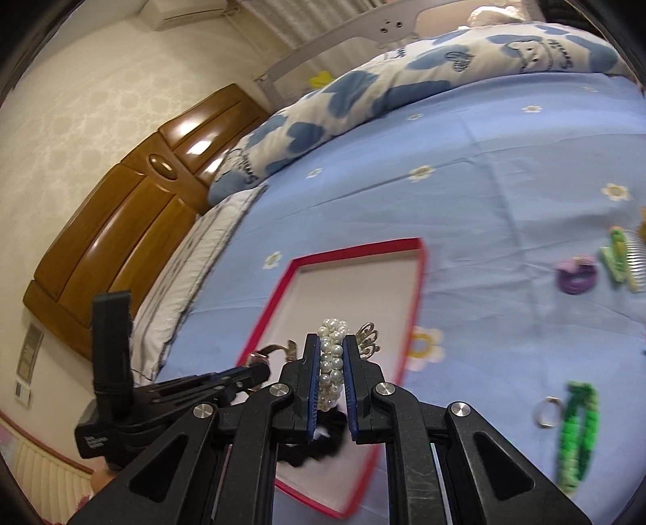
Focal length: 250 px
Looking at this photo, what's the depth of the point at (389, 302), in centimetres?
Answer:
26.8 centimetres
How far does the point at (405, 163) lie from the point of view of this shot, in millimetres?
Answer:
425 millimetres
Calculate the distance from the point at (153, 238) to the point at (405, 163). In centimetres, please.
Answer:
99.6 centimetres
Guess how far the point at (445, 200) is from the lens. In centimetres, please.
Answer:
30.9 centimetres
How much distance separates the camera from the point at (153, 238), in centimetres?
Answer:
86.3 centimetres
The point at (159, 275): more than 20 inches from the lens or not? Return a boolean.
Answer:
true
